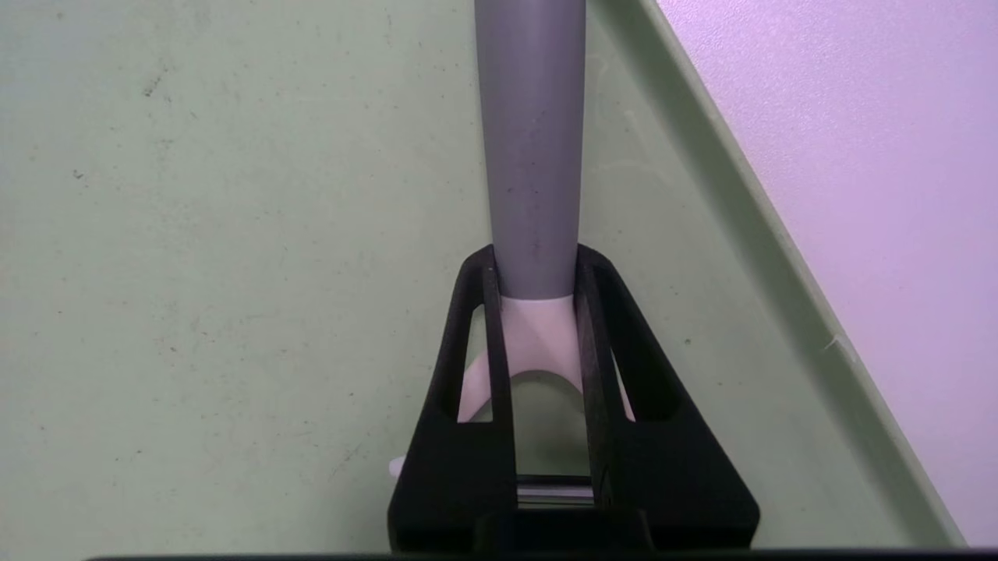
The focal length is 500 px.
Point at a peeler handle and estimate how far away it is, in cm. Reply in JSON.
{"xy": [528, 29], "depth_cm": 9.6}
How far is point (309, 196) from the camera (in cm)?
12.7
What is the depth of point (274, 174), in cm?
12.7
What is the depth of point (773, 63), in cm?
12.8
